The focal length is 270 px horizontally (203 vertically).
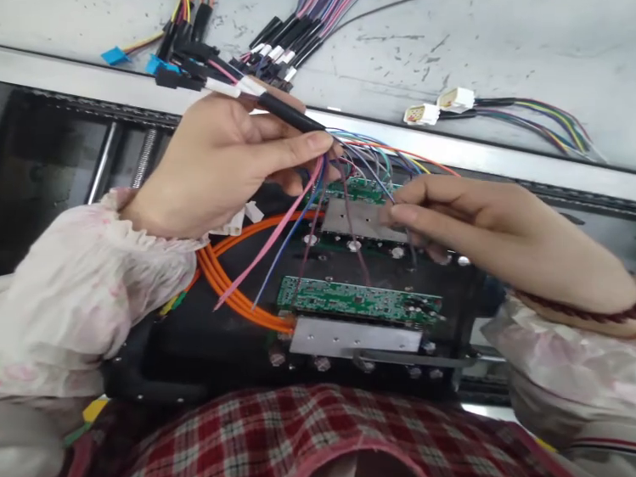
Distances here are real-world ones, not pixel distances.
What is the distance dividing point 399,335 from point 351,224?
136 mm

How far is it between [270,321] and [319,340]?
4.6 cm

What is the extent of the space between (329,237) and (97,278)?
0.592ft

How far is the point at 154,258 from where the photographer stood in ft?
0.46

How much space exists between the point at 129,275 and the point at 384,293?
8.73 inches

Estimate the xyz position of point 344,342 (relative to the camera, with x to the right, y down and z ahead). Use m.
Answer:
(0.020, 0.114, 0.246)

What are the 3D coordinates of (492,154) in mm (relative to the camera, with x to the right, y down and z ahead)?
(177, -116, 280)

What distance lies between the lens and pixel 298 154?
13.8 centimetres

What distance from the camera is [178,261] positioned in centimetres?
15.8

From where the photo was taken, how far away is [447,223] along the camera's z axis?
0.509 ft

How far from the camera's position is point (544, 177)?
0.29 meters

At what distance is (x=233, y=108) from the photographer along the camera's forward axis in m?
0.12

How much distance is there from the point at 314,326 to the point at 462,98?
31.8 centimetres

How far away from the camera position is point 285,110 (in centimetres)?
13.1

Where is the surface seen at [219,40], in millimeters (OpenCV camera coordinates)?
(-96, -255, 220)

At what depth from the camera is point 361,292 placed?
27.6cm

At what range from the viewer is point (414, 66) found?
0.840 ft
